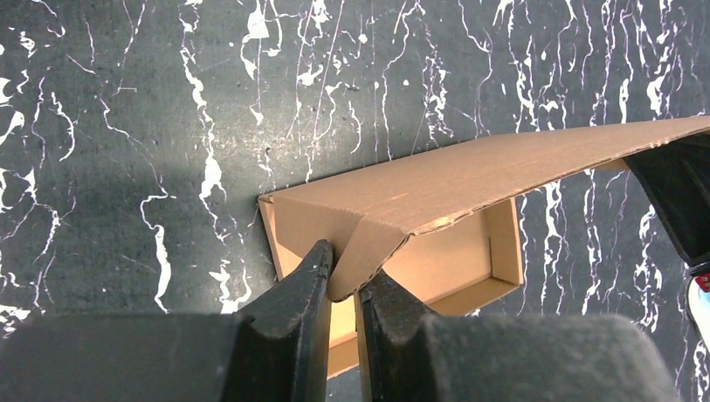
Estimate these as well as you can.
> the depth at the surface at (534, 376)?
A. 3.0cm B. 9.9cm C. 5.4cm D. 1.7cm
A
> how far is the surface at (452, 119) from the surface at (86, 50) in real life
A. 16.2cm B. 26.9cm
B
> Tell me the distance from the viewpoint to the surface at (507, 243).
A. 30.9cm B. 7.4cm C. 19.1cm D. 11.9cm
A
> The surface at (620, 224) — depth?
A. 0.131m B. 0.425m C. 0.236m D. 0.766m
B
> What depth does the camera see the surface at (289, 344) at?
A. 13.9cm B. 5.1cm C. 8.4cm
B
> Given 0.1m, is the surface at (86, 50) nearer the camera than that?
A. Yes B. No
B
